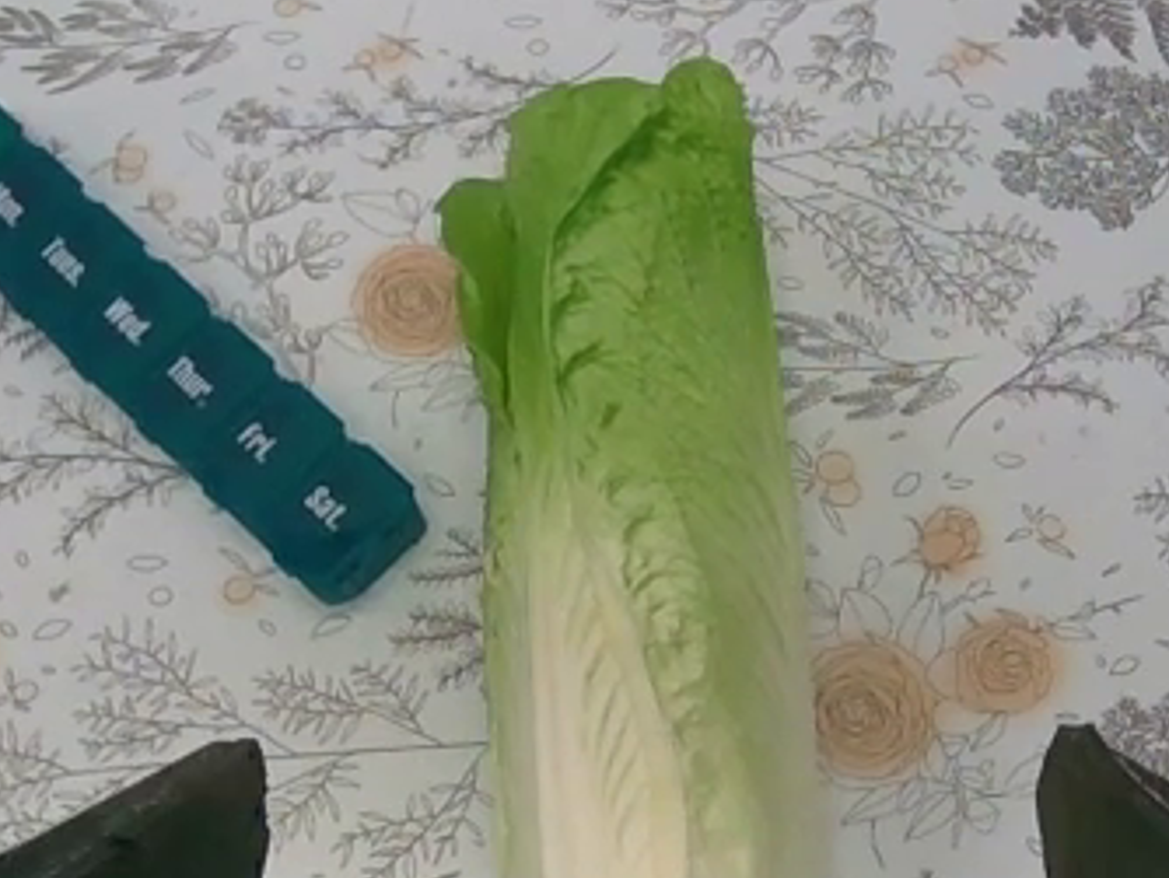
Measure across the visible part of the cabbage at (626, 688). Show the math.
Actual span ≈ 7.6 cm
Endpoints: (488, 702), (808, 672)
Apparent span = √((808 − 488)² + (702 − 672)²) = 321 px
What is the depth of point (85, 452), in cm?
40.3
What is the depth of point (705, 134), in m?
0.35
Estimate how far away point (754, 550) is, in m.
0.32
